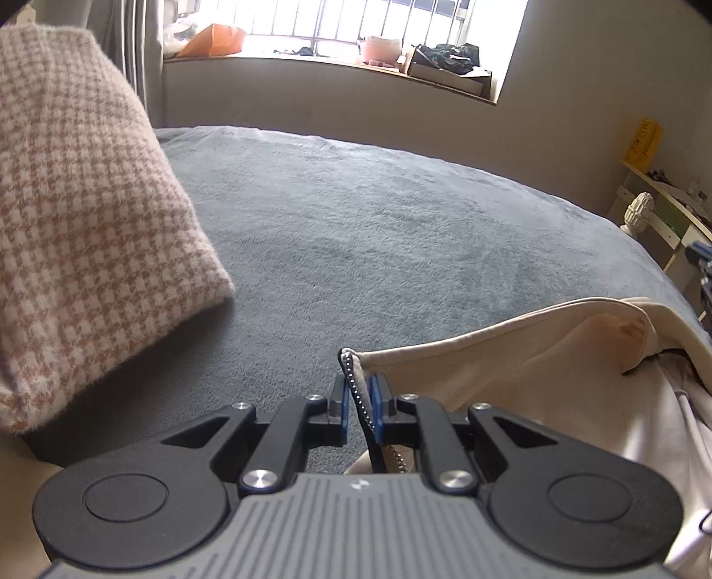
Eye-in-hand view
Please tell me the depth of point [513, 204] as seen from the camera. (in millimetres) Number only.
541
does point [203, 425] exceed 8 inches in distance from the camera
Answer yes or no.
No.
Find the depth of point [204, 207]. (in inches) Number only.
13.7
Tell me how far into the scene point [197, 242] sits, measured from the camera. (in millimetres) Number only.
232
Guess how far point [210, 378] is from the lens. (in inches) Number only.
8.0
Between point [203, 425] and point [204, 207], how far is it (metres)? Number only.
0.335
